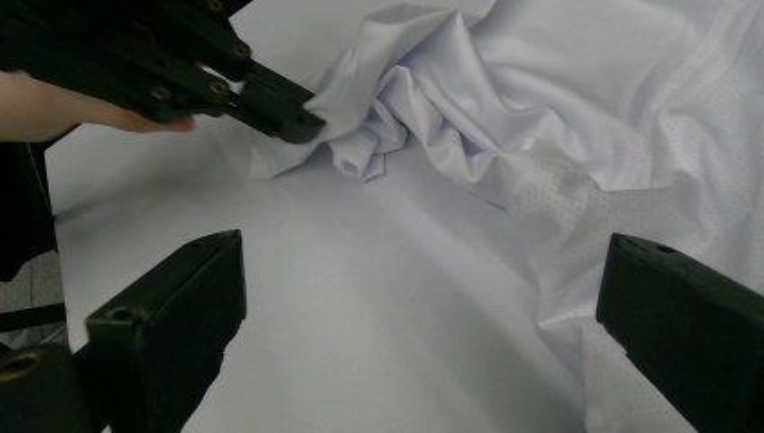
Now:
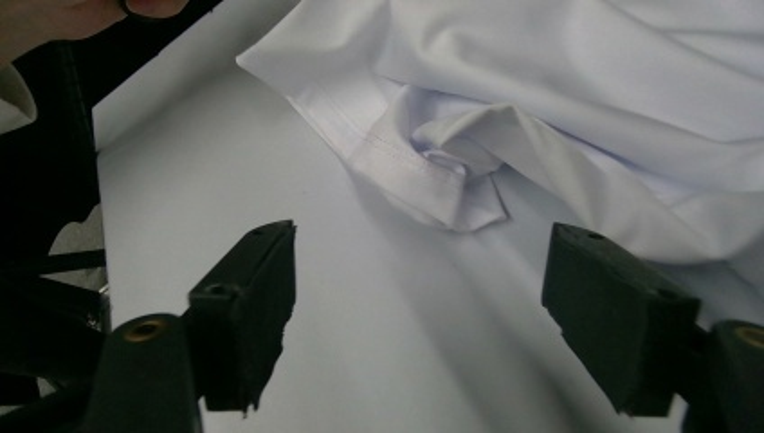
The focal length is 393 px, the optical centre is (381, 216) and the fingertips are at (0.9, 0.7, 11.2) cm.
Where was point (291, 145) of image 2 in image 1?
[223, 172]
